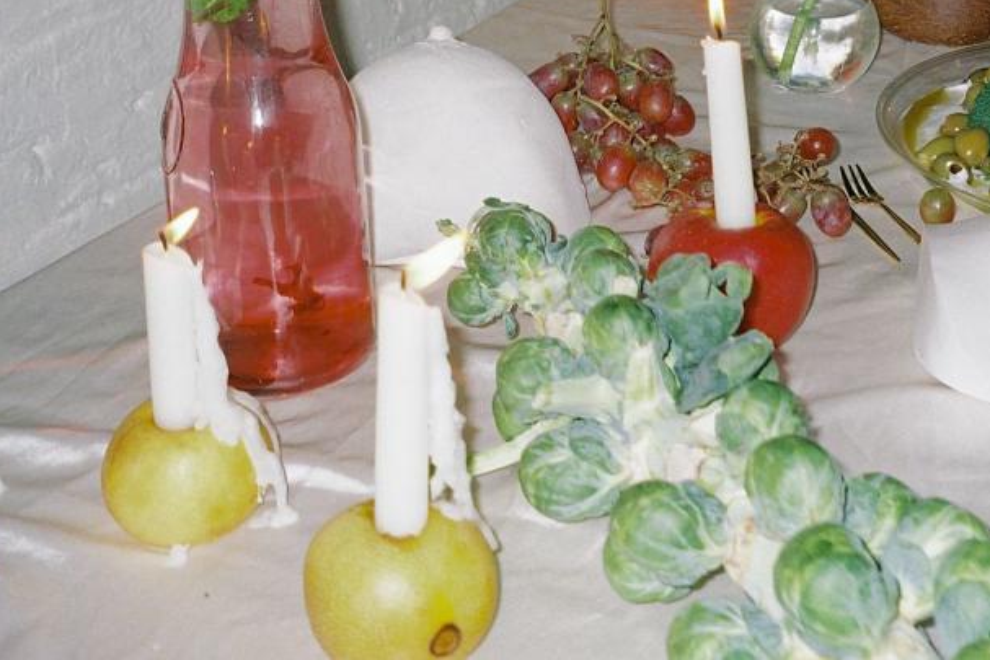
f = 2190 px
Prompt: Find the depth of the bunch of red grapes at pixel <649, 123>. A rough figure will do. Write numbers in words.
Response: One thousand two hundred fifty millimetres.

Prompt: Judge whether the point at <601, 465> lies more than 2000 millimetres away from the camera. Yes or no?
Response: No.

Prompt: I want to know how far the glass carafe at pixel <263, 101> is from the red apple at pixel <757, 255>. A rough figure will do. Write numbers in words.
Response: Two hundred thirty millimetres.

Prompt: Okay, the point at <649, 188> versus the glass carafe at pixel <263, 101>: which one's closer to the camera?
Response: The glass carafe at pixel <263, 101>.

